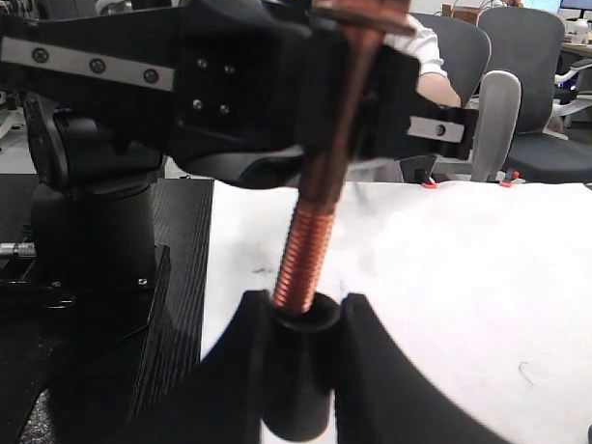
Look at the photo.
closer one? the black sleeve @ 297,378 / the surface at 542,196 Closer: the black sleeve @ 297,378
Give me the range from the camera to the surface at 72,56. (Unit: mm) The depth is 141 mm.
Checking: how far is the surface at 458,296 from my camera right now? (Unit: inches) The surface at 458,296 sits about 18 in away.
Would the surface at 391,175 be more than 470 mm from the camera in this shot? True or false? true
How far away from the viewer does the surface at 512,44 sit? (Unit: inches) Its depth is about 75 in.
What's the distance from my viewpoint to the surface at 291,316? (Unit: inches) Around 4 in.
